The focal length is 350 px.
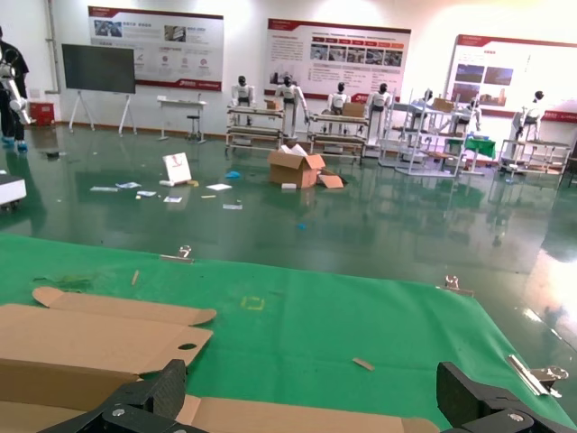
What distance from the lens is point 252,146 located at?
19.832 feet

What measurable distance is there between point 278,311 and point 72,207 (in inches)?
124.24

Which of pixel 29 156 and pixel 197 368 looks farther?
pixel 29 156

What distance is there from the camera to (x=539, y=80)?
4.776 m

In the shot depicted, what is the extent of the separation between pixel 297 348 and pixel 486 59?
5595 millimetres

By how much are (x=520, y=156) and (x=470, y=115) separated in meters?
1.057

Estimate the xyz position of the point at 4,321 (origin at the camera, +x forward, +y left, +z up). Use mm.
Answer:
(481, 393, -142)

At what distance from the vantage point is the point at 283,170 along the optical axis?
4187 millimetres

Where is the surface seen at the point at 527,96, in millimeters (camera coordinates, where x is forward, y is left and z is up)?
(4865, -3307, 1698)

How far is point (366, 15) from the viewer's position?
16.679 ft

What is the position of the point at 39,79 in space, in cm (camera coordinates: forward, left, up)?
(564.8, 406.4, 224.9)

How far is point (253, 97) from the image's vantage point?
572.0cm

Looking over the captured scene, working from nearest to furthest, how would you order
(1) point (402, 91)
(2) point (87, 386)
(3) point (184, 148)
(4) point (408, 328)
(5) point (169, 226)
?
(2) point (87, 386), (4) point (408, 328), (5) point (169, 226), (1) point (402, 91), (3) point (184, 148)

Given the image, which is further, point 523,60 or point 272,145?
point 272,145

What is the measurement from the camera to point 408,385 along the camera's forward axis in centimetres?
47.5

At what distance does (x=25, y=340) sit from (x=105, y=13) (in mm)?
6794

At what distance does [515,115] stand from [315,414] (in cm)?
581.9

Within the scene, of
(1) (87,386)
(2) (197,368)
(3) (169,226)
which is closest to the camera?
(1) (87,386)

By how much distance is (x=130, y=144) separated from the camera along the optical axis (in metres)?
5.618

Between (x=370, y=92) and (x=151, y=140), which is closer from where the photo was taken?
(x=370, y=92)

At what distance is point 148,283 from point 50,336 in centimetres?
22.0

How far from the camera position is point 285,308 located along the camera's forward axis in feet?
2.054

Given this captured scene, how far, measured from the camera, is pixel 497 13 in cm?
472.4
